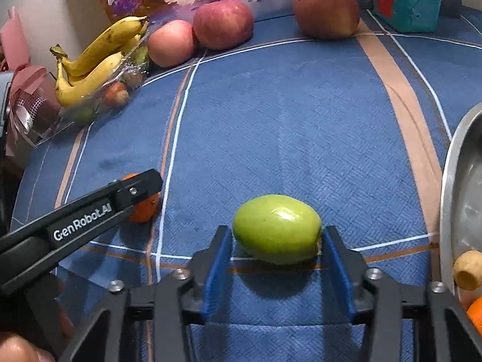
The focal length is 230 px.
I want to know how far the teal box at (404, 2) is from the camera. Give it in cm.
17.0 cm
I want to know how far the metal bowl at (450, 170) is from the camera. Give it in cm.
10.0 cm
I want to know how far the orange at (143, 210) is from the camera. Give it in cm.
15.2 cm
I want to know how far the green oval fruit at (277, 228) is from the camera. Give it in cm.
10.9 cm
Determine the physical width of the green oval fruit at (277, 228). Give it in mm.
48 mm
